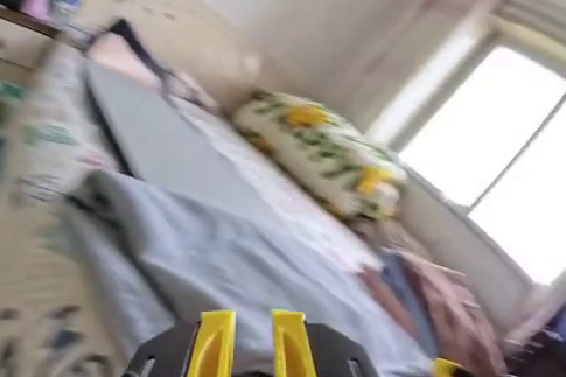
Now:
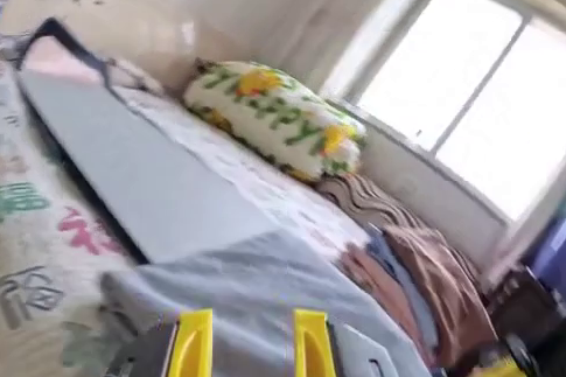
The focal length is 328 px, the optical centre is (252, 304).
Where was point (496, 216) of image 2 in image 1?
[523, 279]
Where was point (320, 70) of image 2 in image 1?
[368, 115]
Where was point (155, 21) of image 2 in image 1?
[221, 46]
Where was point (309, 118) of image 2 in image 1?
[349, 155]
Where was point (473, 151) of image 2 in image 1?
[507, 213]
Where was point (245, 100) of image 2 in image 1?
[291, 130]
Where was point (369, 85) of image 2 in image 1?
[414, 138]
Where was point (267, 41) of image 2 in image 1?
[322, 81]
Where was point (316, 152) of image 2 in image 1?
[351, 189]
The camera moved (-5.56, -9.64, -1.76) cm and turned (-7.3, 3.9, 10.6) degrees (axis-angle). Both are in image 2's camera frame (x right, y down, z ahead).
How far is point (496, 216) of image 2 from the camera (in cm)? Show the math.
In image 1: (523, 279)
Lens distortion: too large to triangulate
Depth ≈ 151.8 cm
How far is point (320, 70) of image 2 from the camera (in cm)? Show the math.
In image 1: (368, 115)
Lens distortion: too large to triangulate
Depth ≈ 186.3 cm
